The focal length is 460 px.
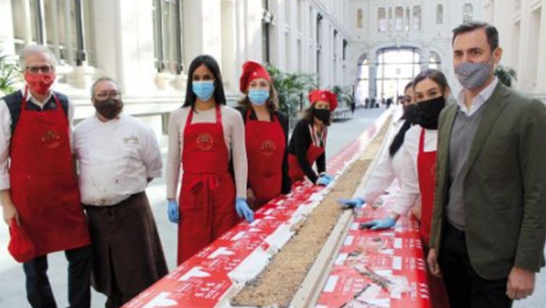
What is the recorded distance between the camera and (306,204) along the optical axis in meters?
2.94

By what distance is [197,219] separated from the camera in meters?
2.62

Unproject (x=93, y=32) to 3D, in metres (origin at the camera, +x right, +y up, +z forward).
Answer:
(-3.17, 2.13, 8.19)

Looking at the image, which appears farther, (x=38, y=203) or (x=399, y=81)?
(x=399, y=81)

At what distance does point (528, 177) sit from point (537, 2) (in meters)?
20.2

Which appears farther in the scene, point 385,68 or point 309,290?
point 385,68

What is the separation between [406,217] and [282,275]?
1191mm

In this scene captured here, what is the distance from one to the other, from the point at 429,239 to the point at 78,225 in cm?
185

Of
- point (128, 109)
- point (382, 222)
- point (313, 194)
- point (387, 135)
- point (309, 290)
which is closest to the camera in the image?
point (309, 290)

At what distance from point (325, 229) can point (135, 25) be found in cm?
734

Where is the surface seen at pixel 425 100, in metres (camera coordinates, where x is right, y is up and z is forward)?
(0.76, 0.27, 2.30)

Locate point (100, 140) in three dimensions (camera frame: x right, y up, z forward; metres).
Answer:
(-0.97, 0.08, 2.60)

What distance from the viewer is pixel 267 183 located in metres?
3.19

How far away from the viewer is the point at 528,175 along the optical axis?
1.61 m

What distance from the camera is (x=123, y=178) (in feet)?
8.53

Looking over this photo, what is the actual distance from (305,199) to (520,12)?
21458 mm

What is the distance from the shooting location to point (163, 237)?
4678 mm

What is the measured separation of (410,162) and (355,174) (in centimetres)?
143

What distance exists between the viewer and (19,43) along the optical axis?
6.42m

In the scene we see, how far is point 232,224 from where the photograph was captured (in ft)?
8.83

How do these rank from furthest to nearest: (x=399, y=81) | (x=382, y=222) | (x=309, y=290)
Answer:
(x=399, y=81)
(x=382, y=222)
(x=309, y=290)

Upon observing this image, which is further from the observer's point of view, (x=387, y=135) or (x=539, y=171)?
(x=387, y=135)

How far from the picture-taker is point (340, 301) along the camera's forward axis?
1.54 meters
